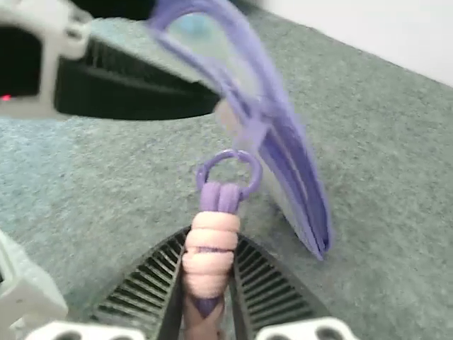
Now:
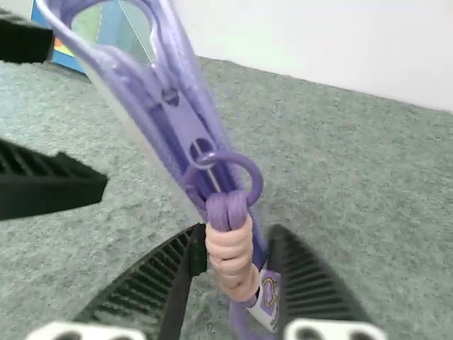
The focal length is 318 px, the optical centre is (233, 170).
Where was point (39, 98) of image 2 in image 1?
[132, 42]
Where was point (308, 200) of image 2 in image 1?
[372, 191]
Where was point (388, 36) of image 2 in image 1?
out of view
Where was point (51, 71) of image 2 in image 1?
hidden
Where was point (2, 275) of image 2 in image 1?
[101, 202]
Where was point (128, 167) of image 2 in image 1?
[208, 126]
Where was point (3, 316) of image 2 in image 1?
[102, 236]
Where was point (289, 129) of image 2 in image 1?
[366, 114]
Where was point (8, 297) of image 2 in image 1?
[106, 221]
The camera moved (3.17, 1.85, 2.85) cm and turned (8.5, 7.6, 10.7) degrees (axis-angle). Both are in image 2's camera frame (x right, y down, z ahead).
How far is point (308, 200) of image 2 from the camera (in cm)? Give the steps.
Match in image 1: (372, 191)
Lens distortion: small
With the camera's turn undone = (372, 191) rotated by (-8.5, -7.6, -10.7) degrees = (332, 215)
Disparity in x = 332 - 308 = 24 px
Pixels from centre = 332 - 233 = 99 px
Depth = (focal length * move right - pixels from centre * move ahead) / disparity = (318 * 3.17 - 99 * 2.85) / 24 = (1008.06 - 282.15) / 24 = 725.91 / 24 = 30.2 cm
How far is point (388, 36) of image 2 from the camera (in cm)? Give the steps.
Match in image 1: out of view, so can't triangulate
Depth ≈ 39.6 cm
